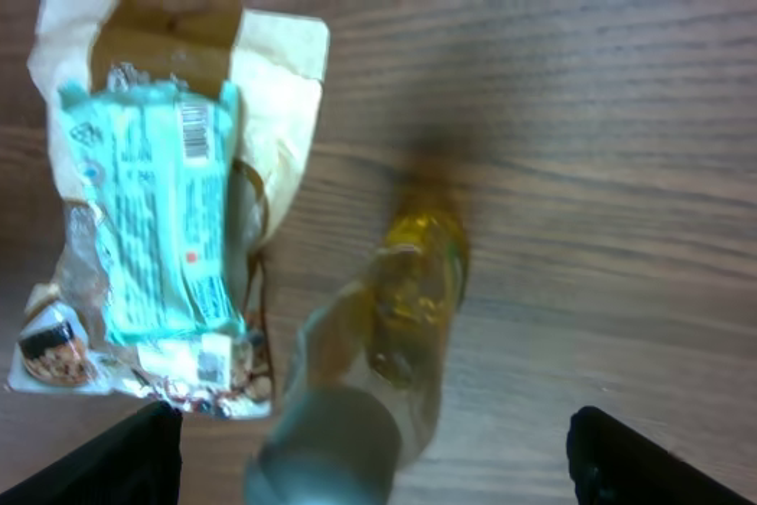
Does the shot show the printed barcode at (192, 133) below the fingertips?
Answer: no
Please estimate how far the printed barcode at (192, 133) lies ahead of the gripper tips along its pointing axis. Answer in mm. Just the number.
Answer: 149
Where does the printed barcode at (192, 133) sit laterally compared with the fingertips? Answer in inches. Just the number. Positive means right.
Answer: -3.6
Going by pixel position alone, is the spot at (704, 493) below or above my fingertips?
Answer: below
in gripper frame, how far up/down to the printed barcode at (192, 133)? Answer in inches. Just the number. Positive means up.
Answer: 1.3
